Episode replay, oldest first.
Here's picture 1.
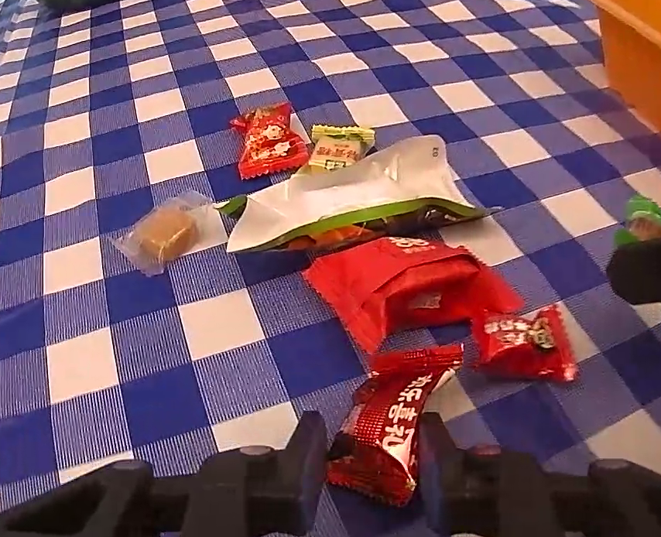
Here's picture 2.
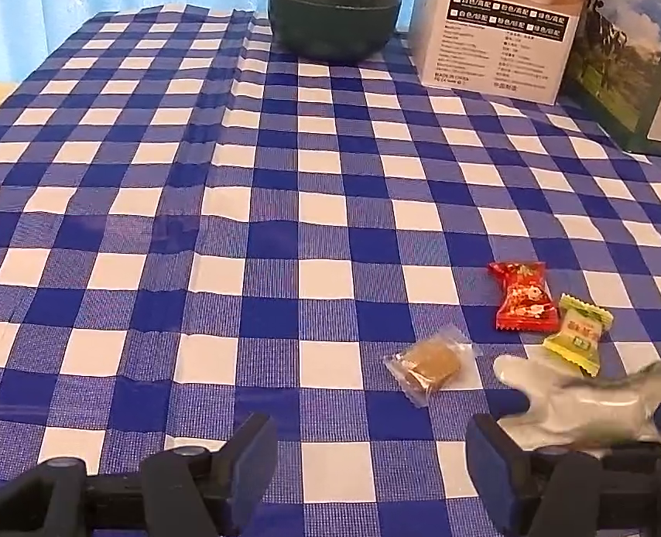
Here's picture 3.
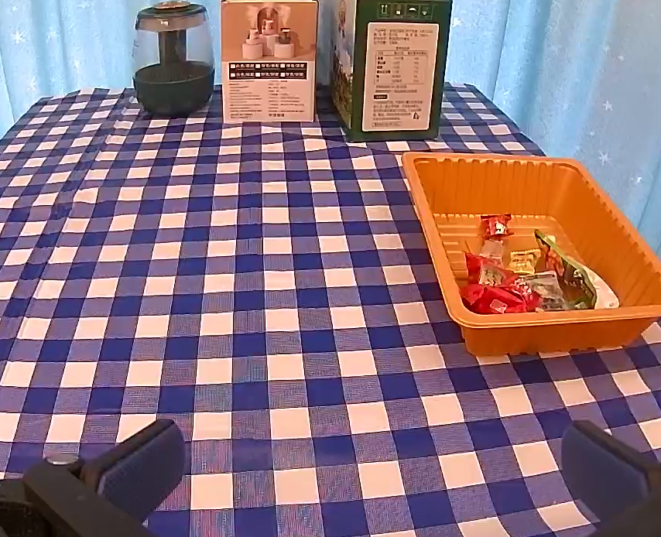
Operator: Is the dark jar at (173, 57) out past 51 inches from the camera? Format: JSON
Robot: {"answer": false}
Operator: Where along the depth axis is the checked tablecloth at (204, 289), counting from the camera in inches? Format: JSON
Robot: {"answer_in": 20.2}
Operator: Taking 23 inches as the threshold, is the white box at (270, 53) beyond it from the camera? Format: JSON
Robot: {"answer": true}
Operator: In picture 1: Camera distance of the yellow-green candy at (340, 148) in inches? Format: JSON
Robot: {"answer_in": 10.5}
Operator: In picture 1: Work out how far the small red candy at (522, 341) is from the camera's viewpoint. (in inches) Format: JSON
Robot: {"answer_in": 7.1}
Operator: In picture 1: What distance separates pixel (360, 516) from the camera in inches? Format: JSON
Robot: {"answer_in": 6.3}
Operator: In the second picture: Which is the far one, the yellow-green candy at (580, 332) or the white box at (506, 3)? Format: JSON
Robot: {"answer": "white box"}
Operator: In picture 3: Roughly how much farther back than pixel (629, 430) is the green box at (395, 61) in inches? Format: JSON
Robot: {"answer_in": 12.6}
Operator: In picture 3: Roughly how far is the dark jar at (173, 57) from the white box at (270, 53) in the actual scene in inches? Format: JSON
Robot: {"answer_in": 6.0}
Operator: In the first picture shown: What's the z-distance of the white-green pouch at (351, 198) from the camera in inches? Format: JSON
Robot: {"answer_in": 9.0}
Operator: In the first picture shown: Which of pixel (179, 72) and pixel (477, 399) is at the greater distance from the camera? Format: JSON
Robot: {"answer": "pixel (179, 72)"}
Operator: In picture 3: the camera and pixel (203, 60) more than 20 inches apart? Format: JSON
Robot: {"answer": true}
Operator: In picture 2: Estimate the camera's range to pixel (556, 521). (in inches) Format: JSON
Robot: {"answer_in": 2.8}
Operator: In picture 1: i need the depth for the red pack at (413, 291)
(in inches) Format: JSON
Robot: {"answer_in": 7.5}
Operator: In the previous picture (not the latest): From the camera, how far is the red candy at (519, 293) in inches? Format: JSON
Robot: {"answer_in": 11.2}
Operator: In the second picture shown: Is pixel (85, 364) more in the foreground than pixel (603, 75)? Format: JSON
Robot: {"answer": true}
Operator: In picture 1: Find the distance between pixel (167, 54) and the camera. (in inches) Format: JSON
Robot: {"answer_in": 14.4}
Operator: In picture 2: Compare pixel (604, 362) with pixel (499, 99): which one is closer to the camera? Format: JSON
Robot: {"answer": "pixel (604, 362)"}
